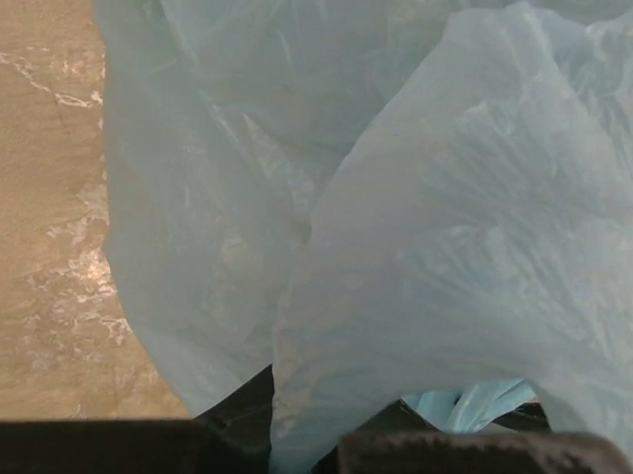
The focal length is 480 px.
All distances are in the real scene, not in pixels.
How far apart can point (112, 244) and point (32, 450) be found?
22.0 cm

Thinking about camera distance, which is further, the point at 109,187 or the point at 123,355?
the point at 123,355

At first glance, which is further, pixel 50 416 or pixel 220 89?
pixel 50 416

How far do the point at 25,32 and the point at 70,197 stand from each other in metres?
0.071

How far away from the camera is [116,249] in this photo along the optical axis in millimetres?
238

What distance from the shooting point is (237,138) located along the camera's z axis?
0.699 feet

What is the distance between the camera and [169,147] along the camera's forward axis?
216mm

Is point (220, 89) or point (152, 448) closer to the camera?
point (152, 448)

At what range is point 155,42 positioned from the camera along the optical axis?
0.678 feet

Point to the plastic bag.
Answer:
(502, 234)

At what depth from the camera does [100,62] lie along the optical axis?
221mm

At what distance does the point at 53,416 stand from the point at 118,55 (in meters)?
0.186

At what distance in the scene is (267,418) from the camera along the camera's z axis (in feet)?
0.249

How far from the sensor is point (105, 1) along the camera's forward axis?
212 mm

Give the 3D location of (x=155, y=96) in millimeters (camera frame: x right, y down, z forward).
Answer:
(-68, -60, 211)

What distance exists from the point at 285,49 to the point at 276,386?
155 mm

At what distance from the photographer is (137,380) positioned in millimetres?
263

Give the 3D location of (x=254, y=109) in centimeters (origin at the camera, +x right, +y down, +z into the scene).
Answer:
(-2.6, -5.4, 21.0)
